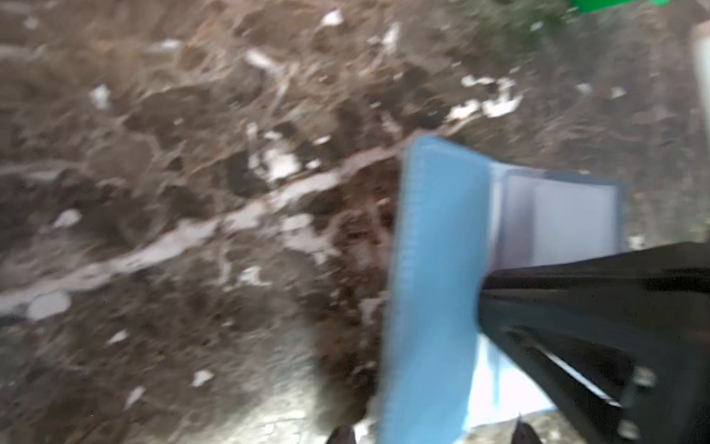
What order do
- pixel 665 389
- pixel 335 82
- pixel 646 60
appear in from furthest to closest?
pixel 646 60, pixel 335 82, pixel 665 389

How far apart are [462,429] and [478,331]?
0.037 meters

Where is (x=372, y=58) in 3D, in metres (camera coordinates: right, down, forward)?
(0.007, -0.054, 0.144)

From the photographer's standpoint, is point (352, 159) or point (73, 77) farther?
point (352, 159)

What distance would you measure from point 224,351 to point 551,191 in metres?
0.141

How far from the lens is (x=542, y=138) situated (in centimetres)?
17.6

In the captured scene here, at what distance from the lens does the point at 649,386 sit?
96mm

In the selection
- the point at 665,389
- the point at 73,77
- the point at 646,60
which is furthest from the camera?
the point at 646,60

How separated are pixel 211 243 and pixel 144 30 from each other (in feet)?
0.184

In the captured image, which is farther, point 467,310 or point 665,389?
point 467,310

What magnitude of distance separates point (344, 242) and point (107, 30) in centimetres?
8.3

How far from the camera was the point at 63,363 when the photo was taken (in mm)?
117

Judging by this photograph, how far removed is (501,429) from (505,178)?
101 millimetres

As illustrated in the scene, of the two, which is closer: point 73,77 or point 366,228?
point 73,77

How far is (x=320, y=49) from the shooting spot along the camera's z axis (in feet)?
0.452

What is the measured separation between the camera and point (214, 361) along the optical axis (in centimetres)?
12.9

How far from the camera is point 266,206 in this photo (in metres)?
0.133

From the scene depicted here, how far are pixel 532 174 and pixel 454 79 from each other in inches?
2.06

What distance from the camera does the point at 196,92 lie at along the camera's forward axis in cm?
12.5

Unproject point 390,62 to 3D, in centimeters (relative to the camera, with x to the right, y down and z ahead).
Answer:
(1.3, -5.4, 14.7)

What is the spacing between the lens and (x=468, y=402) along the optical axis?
0.521 ft

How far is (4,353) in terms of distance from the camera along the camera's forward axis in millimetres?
113

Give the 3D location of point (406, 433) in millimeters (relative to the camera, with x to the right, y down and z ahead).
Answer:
(18, 66, 138)
